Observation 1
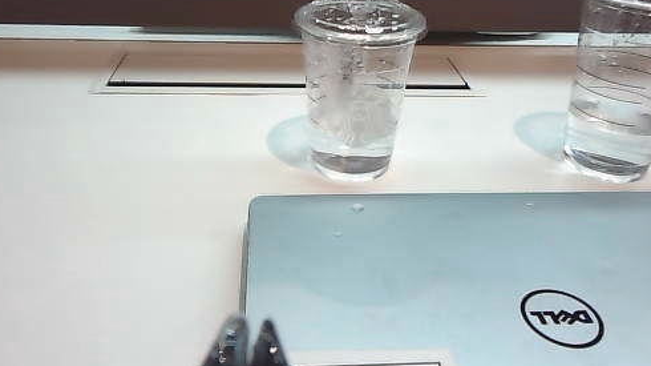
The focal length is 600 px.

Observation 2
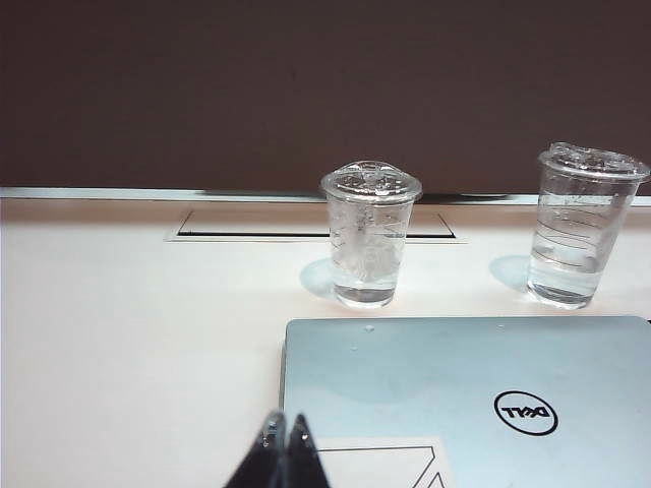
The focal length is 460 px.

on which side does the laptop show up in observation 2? right
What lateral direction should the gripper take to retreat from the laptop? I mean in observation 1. left
